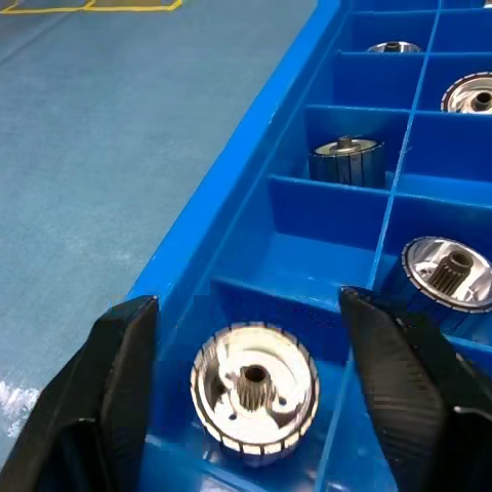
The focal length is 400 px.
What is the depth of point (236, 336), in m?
0.14
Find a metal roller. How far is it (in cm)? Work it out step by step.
Location: (254, 381)
Edges: (207, 341), (302, 436)
Apparent span = sqrt((302 - 207)^2 + (436 - 341)^2) = 134 px
True span: about 4.2 cm
Distance from the camera = focal length * true span / apparent span = 400 * 4.2 / 134 = 12.5 cm
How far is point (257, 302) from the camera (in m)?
0.15
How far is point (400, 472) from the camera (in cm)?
7.4
